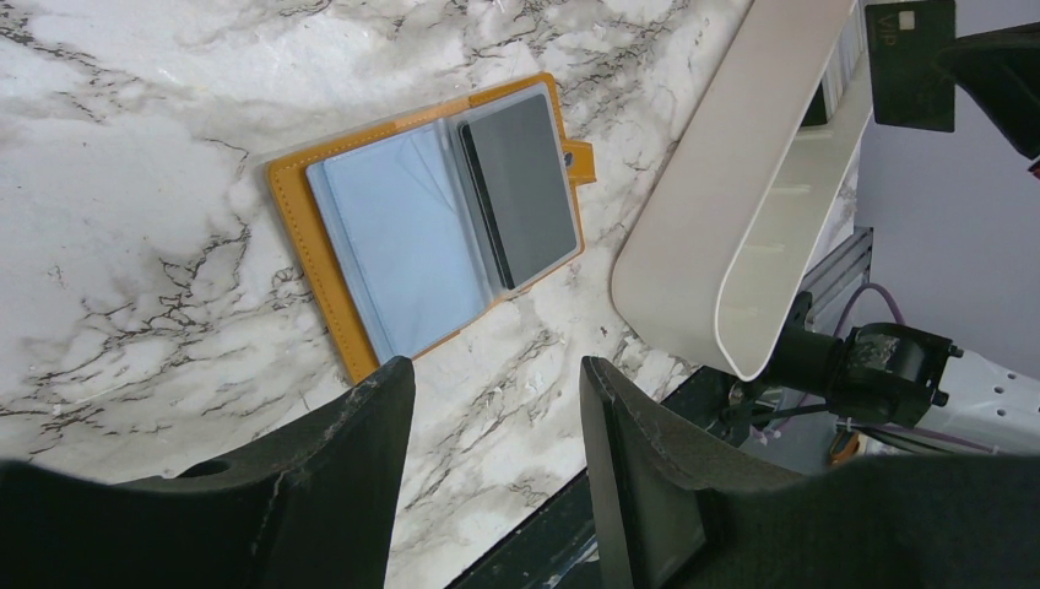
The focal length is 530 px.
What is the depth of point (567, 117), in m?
0.297
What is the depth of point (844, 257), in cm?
68.9
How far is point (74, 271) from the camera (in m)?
0.162
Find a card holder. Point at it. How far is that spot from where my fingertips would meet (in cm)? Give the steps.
Where the fingertips would meet: at (499, 368), depth ~ 14.9 cm
Card holder: at (377, 195), depth ~ 21.7 cm
Ahead = object depth - fingertip depth = 21.7 - 14.9 = 6.8 cm
Right of the fingertips ~ -5.3 cm
Down from the fingertips ~ -6.2 cm
Straight-line distance = sqrt(ahead**2 + right**2 + down**2) = sqrt(6.8**2 + (-5.3)**2 + (-6.2)**2) = 10.6 cm
